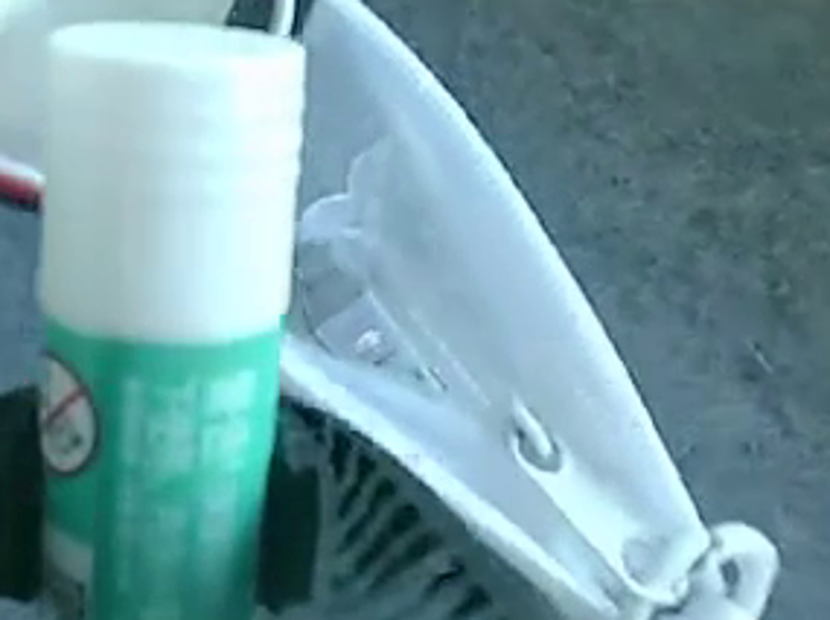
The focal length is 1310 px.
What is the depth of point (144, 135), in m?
0.103
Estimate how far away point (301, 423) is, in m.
0.122
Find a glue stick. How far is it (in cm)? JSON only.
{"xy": [176, 117], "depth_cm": 10.2}
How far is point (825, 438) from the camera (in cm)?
36.4
